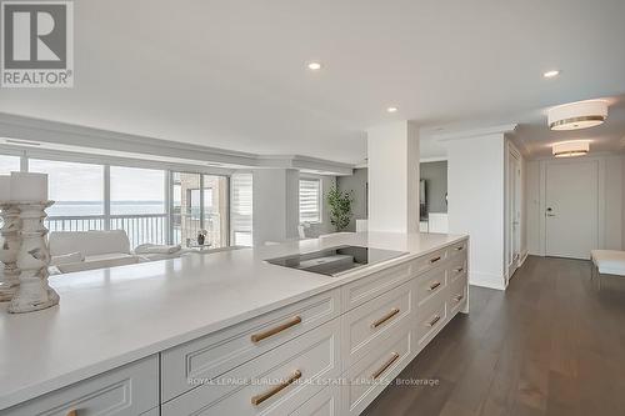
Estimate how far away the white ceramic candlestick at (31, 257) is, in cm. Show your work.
Edges: (27, 203), (34, 312)
True span ≈ 33.5 cm
Apparent span = sqrt((34 - 27)^2 + (312 - 203)^2) = 109 px
Focal length ≈ 300 px
Distance = focal length * true span / apparent span = 300 * 33.5 / 109 = 92.2 cm
